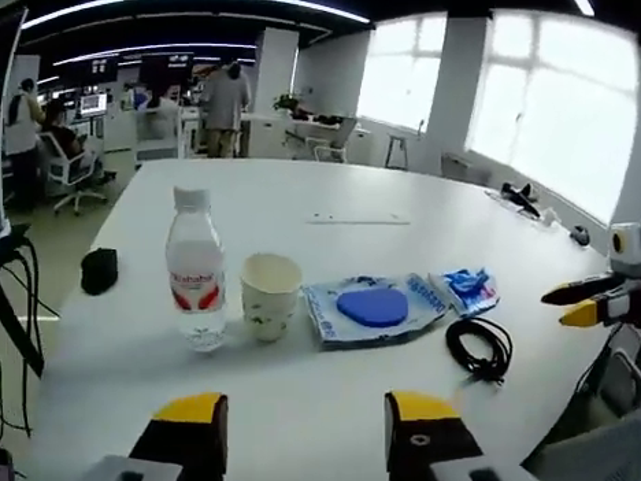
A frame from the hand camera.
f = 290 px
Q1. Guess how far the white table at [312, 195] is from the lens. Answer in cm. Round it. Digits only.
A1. 78

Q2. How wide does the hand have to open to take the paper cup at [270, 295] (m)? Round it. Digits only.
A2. 0.06

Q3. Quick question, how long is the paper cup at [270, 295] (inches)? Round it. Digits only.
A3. 4

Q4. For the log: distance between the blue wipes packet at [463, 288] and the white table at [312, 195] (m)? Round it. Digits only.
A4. 0.48

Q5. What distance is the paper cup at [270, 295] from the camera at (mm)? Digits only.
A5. 274

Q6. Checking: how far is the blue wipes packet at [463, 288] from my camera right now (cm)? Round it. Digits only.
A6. 45

